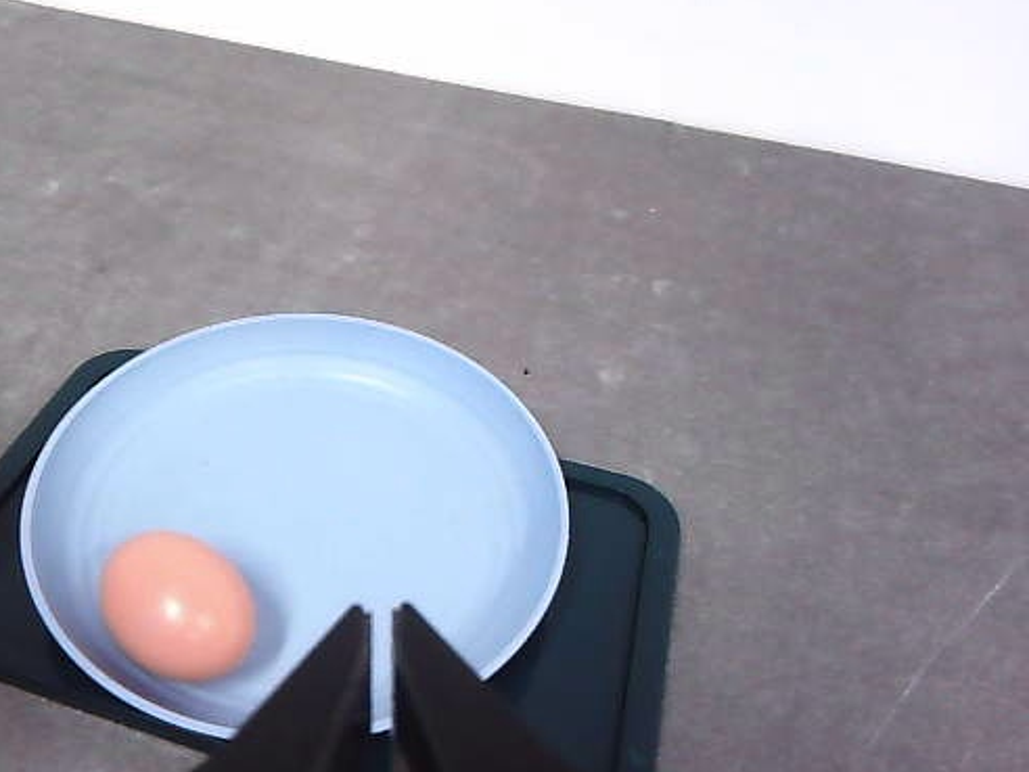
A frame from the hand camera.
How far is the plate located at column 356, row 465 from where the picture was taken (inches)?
15.3 inches
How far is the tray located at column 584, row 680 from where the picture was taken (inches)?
13.1 inches
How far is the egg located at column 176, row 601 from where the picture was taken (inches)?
11.8 inches
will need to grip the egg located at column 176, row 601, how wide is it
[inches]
1.9 inches
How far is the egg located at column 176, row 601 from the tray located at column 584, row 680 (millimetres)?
144 millimetres
